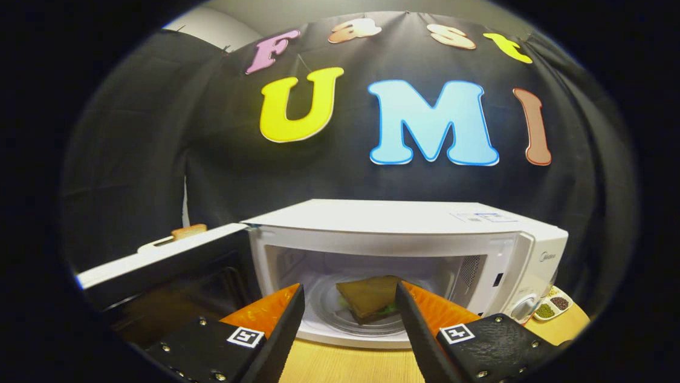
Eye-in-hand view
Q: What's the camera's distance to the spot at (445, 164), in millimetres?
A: 443
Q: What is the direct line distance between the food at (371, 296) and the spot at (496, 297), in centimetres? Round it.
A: 19
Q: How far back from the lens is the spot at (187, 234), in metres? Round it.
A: 0.33
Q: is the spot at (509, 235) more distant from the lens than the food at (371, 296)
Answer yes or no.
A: no
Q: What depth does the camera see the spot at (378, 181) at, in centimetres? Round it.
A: 50
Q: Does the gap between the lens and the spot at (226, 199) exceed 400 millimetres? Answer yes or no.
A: yes
